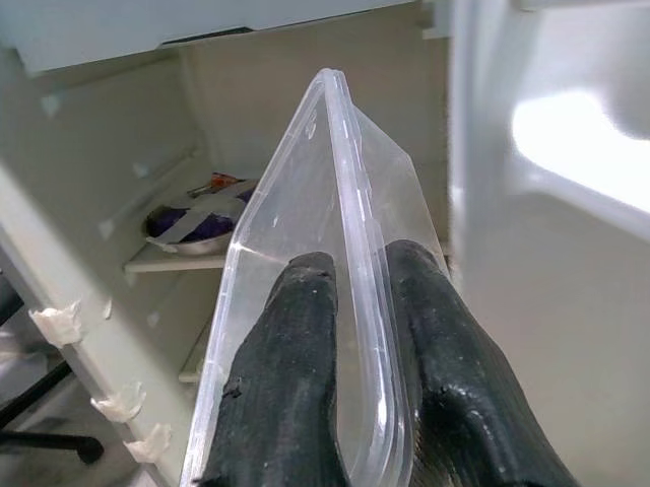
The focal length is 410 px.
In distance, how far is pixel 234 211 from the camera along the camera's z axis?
1.466ft

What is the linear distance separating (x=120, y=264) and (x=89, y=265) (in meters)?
0.039

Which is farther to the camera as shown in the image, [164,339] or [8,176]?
[164,339]

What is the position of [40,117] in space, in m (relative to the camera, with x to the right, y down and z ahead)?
(-0.254, -0.109, 0.363)

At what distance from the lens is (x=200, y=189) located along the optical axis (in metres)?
0.529

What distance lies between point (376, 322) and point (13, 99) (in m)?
0.403

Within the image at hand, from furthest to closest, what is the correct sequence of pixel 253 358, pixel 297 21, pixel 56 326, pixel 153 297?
pixel 153 297 > pixel 56 326 > pixel 297 21 > pixel 253 358

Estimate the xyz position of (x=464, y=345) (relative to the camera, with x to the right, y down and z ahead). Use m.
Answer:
(0.021, 0.016, 0.060)

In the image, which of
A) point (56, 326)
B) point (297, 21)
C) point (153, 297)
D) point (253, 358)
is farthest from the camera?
point (153, 297)

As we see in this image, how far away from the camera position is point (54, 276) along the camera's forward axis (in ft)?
1.216

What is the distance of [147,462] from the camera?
479 mm

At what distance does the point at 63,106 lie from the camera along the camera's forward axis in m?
0.385

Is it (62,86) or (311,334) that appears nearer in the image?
(311,334)

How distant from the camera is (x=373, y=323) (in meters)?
0.073

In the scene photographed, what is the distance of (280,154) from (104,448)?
1.074m

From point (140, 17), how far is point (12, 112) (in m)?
0.147

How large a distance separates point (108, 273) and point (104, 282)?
0.036 ft

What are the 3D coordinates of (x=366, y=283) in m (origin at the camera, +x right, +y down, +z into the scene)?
(0.008, 0.009, 0.080)

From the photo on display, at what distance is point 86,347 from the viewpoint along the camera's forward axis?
401 millimetres

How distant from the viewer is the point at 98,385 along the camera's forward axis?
41.6 centimetres

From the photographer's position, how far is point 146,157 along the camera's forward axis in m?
0.494

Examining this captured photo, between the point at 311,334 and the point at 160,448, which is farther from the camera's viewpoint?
the point at 160,448

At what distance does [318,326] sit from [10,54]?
0.415 metres
